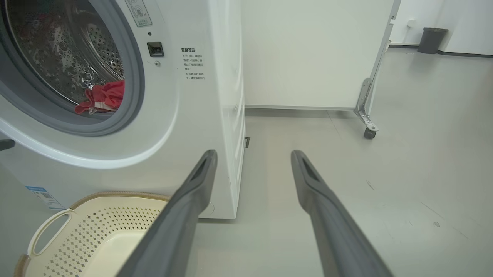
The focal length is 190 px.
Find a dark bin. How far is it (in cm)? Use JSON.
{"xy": [433, 34], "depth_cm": 199.3}
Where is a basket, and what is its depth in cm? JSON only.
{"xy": [88, 250], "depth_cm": 44.5}
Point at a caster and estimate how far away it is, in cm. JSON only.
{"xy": [370, 133], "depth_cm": 84.3}
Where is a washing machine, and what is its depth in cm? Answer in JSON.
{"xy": [105, 143], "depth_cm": 39.3}
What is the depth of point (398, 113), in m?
1.051
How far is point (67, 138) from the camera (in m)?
0.390
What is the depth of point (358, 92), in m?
0.885
